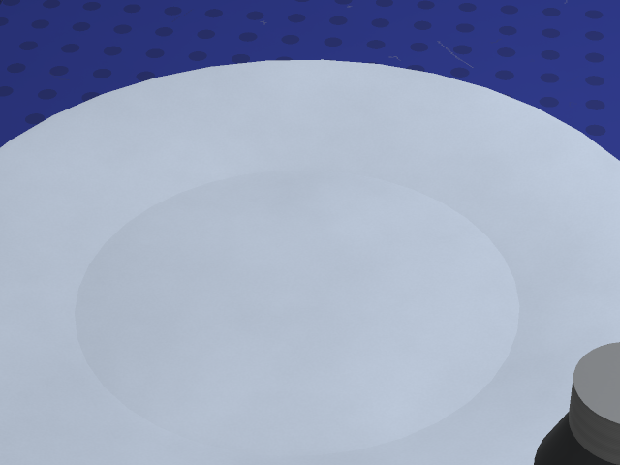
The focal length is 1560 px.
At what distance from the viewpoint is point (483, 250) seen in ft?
1.860

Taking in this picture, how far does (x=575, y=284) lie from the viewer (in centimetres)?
54.2

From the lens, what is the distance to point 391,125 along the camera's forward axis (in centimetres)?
61.9

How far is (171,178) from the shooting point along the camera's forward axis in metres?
0.601

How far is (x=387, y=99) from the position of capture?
24.71 inches

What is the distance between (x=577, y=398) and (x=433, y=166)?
244mm

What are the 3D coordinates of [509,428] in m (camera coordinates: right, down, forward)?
(0.062, 0.061, 0.485)

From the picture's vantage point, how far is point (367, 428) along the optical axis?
0.495 meters

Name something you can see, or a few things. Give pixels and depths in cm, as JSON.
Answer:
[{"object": "plate", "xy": [299, 271], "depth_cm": 55.8}]

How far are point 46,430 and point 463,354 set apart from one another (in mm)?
140

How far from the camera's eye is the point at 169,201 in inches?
23.34

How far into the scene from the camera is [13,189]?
58.0 centimetres

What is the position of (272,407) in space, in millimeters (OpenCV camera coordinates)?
(-12, 56, 503)

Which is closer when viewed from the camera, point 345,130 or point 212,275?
point 212,275

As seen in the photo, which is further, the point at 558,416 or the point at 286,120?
the point at 286,120

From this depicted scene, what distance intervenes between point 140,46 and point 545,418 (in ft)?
0.954

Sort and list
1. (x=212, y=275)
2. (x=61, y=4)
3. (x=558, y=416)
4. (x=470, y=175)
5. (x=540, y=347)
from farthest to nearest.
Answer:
(x=61, y=4)
(x=470, y=175)
(x=212, y=275)
(x=540, y=347)
(x=558, y=416)

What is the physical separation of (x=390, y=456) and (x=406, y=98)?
0.627 ft
